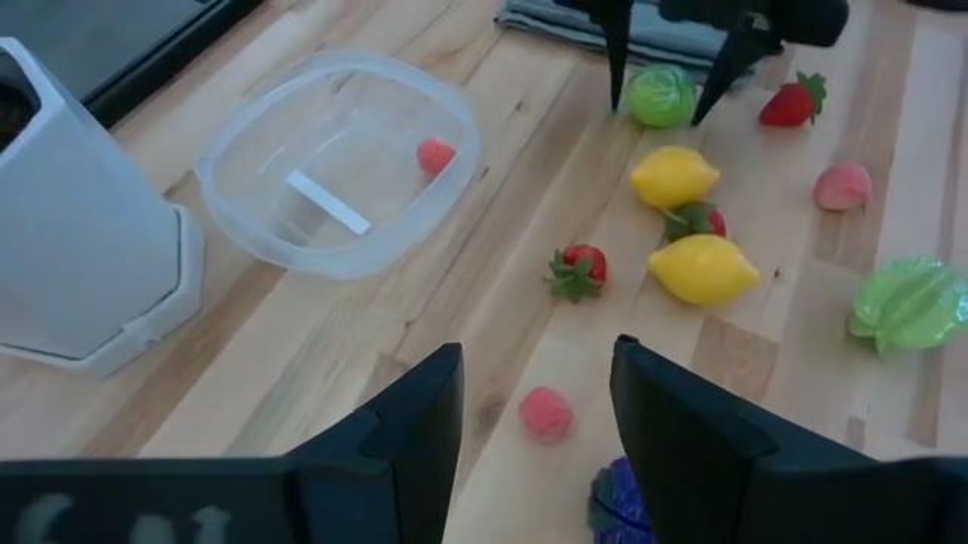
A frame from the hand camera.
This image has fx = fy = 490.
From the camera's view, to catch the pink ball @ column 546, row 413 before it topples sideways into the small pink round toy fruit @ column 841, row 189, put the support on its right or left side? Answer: right
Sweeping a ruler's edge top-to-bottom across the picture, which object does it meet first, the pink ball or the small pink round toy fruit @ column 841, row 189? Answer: the small pink round toy fruit
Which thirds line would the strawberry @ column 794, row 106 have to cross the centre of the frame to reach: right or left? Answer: left
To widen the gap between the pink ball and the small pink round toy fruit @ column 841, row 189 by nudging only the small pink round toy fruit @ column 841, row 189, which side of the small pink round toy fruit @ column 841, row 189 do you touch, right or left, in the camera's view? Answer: left
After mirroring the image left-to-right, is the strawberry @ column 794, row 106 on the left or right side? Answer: left
